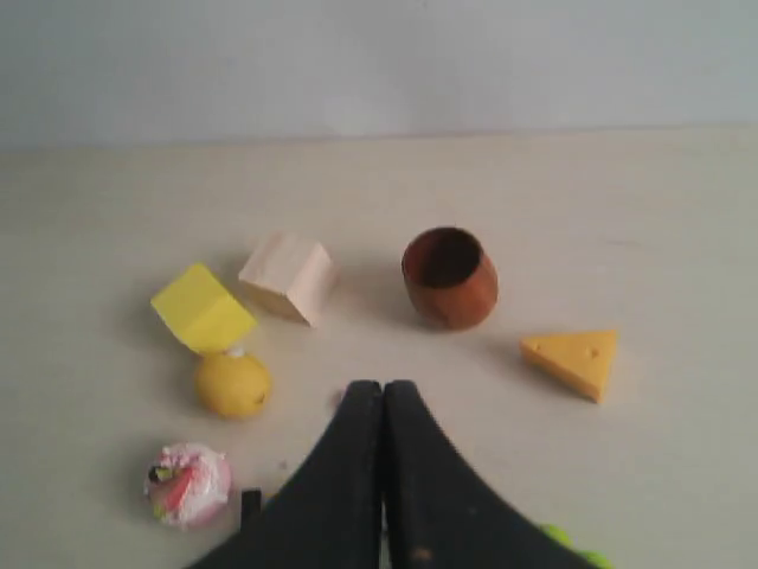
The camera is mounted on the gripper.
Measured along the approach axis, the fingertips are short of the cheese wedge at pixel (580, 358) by 27.6 centimeters.
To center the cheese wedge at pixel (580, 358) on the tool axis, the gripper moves 15.1 centimeters right and 14.3 centimeters down.
